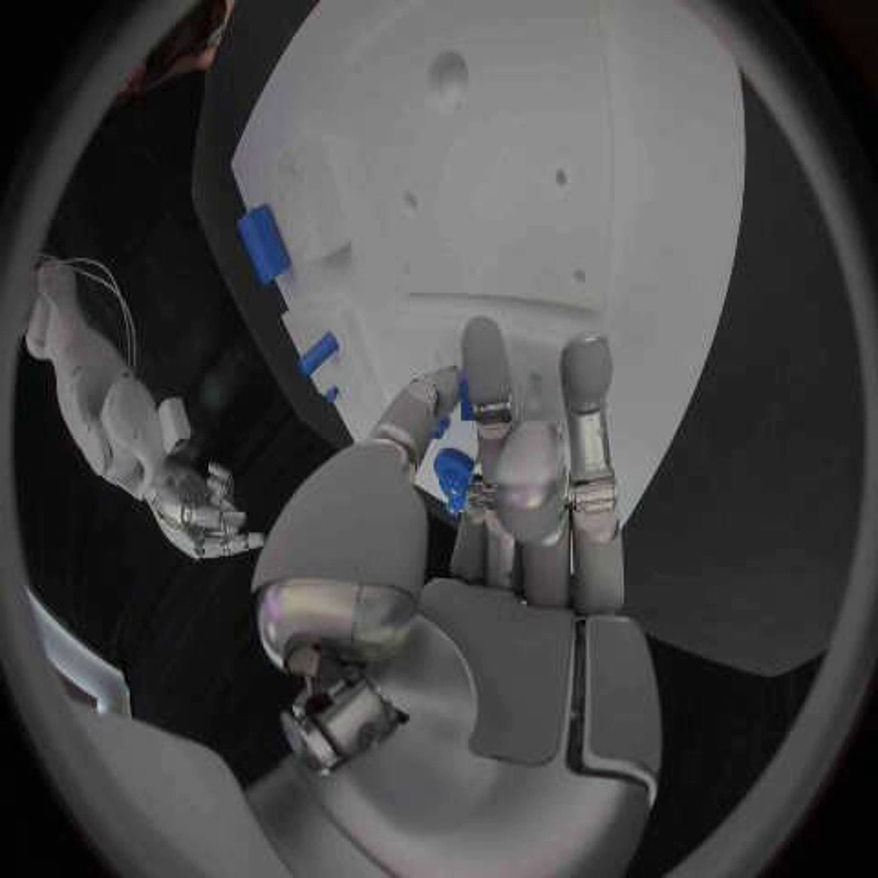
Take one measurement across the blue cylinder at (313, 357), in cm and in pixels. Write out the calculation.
Actual size ≈ 3.8 cm
Edge pixels: (301, 369), (336, 337)
Size in the image = √((336 - 301)² + (369 - 337)²) = 47 px
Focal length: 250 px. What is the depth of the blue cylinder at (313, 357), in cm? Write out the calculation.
Distance from the camera = focal length · actual size / size in the image = 250 · 3.8 / 47 = 20.2 cm
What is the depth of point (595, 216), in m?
0.066
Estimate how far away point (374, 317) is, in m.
0.169
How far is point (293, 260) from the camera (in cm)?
18.5
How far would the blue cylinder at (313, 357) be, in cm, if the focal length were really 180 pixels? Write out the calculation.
Distance from the camera = focal length · actual size / size in the image = 180 · 3.8 / 47 = 14.6 cm
